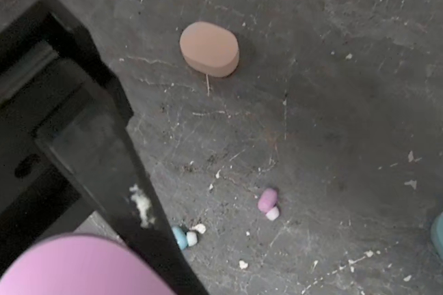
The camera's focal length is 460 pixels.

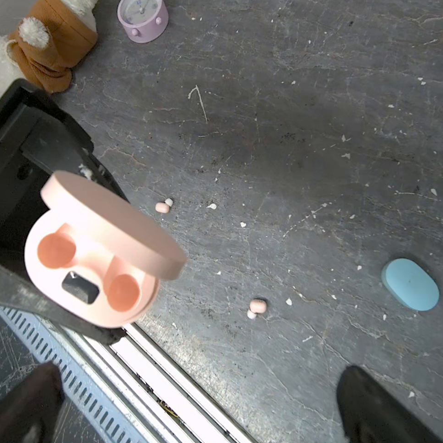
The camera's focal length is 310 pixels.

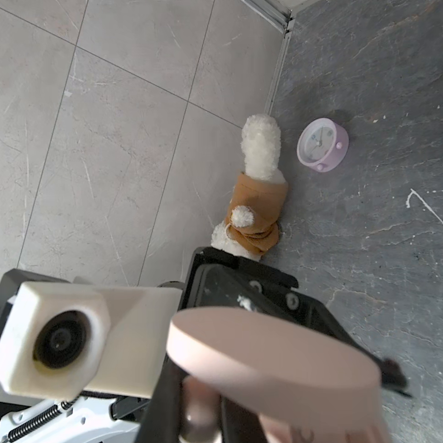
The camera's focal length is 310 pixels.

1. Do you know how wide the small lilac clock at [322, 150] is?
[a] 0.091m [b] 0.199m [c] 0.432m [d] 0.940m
[a] 0.091m
